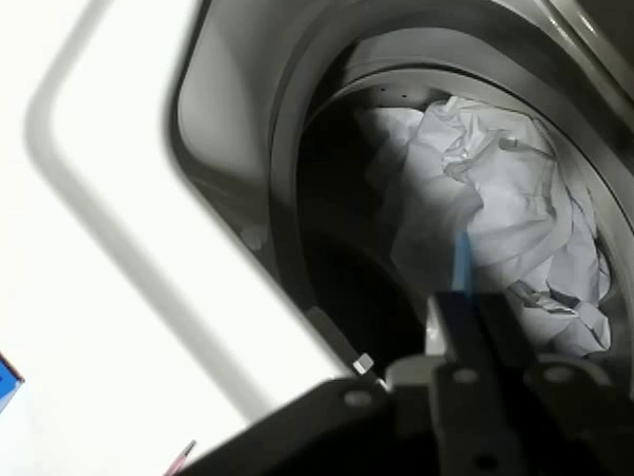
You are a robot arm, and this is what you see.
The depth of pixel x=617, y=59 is 705 millimetres.
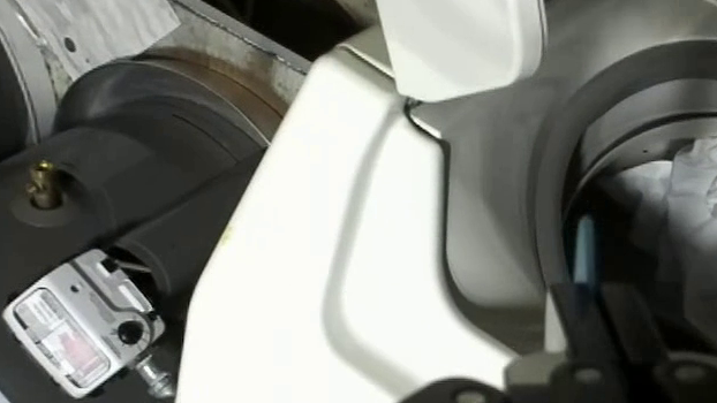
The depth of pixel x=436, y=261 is 475 millimetres.
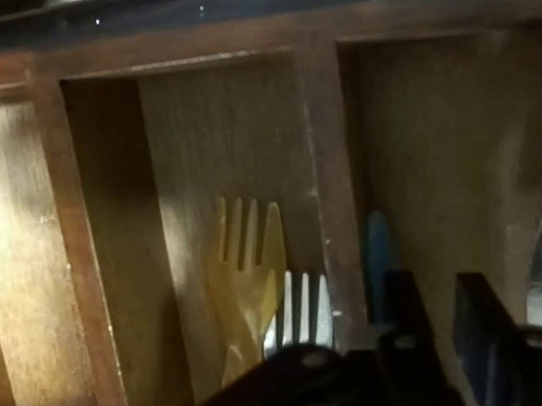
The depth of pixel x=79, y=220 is 173 millimetres.
